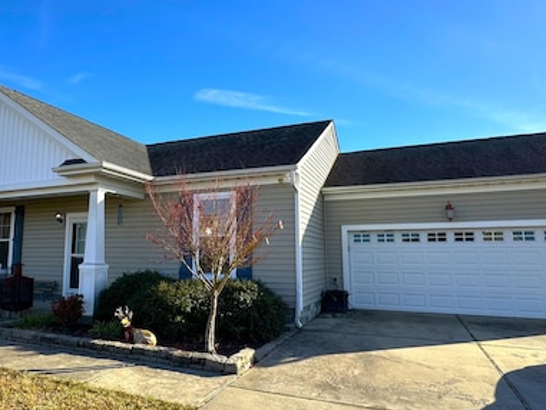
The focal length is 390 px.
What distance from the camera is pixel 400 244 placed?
11.2 meters

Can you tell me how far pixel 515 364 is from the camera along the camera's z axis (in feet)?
21.4

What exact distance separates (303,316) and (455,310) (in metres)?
4.34

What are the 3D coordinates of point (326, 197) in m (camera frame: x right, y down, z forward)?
(1.51, -0.25, 11.83)

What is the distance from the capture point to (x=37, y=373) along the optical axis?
17.1 ft

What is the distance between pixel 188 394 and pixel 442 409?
2902 mm

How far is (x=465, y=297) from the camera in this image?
10.7 m

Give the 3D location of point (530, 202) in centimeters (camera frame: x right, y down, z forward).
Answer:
(641, -7, 1052)

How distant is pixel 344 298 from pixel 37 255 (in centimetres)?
906

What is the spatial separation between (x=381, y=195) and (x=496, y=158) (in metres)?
3.46

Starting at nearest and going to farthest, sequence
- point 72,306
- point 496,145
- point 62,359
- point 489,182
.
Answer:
point 62,359
point 72,306
point 489,182
point 496,145

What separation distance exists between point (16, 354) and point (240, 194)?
4896mm

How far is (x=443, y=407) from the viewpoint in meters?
4.70

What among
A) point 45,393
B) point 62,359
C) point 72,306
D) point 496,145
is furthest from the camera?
point 496,145

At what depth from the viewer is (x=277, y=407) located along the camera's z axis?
14.8 feet

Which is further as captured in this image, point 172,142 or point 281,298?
point 172,142

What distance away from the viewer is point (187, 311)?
7122 millimetres

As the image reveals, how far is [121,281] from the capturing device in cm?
851

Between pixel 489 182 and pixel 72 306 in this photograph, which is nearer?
pixel 72 306

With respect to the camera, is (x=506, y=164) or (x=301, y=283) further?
(x=506, y=164)

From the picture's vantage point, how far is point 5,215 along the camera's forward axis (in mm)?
11754

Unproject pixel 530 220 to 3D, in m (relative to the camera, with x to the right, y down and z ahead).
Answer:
(6.36, 0.36, 10.46)

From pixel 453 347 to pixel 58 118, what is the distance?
10558mm
